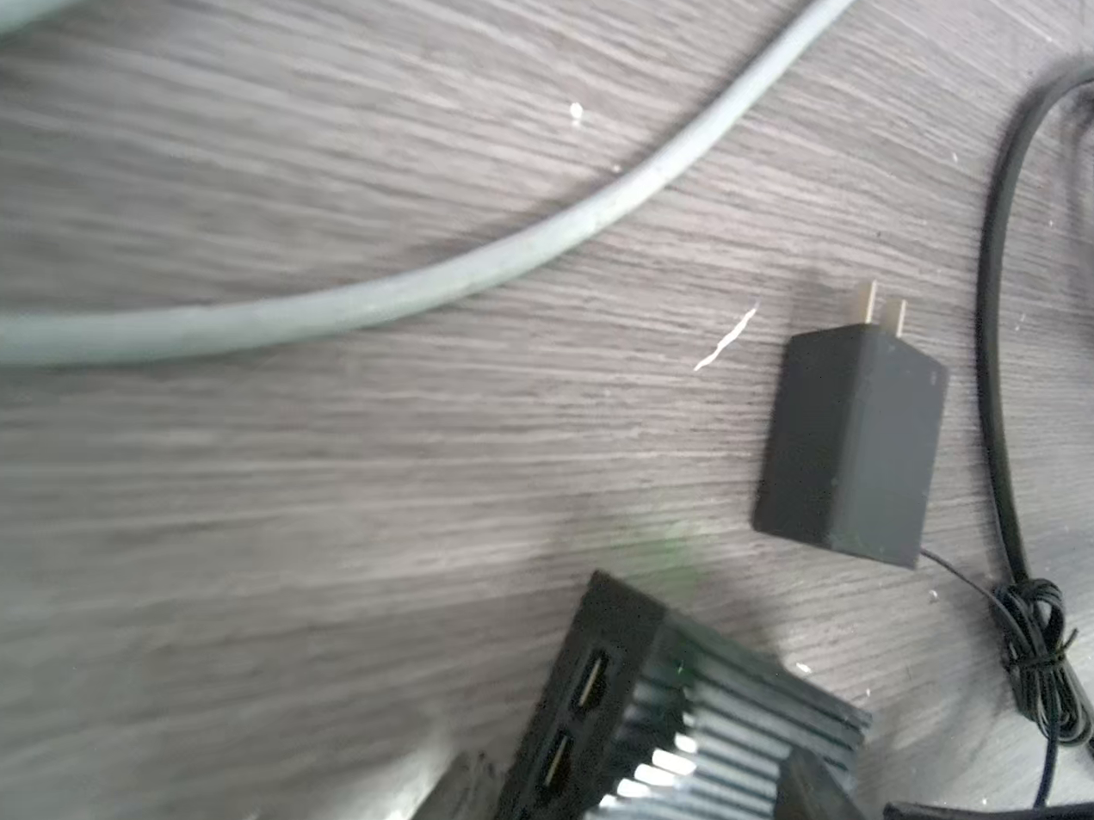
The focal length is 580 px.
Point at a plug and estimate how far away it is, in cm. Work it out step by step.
Pixel: (860, 385)
Edges: (774, 403), (938, 433)
Size in pixels = √((938 − 774)² + (433 − 403)²) = 167 px
Physical size ≈ 3.9 cm
Depth = focal length × physical size / size in pixels = 580 × 3.9 / 167 = 13.5 cm
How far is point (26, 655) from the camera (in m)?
0.08
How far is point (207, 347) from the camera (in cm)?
8.6
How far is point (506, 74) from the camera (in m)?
0.11
